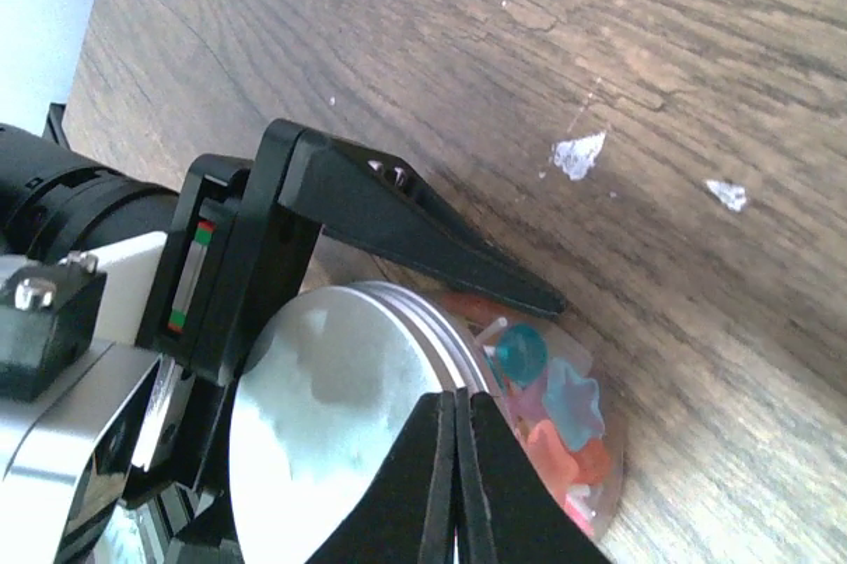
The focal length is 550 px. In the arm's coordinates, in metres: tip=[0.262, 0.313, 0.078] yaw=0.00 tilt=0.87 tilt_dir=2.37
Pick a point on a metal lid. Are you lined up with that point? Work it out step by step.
Metal lid: at (338, 375)
Where the gripper would land if lowered straight down: (618, 381)
Gap right in the image ≈ -0.038 m
Gap up in the image ≈ 0.004 m
Image right, in the arm's axes = (cos(yaw), sin(yaw)) = (cos(0.00), sin(0.00)) = (1.000, 0.000)
Image up, in the arm's axes = (-sin(yaw), cos(yaw)) = (0.000, 1.000)
Move = gap right × image right + gap up × image up = -0.038 × (1.000, 0.000) + 0.004 × (0.000, 1.000) = (-0.038, 0.004) m
New position = tip + move = (0.262, 0.313) + (-0.038, 0.004) = (0.224, 0.317) m
Length of the move = √((-0.038)² + 0.004²) = 0.038 m
Lined up (within 0.02 m)? 0.038 ≥ 0.02, so no
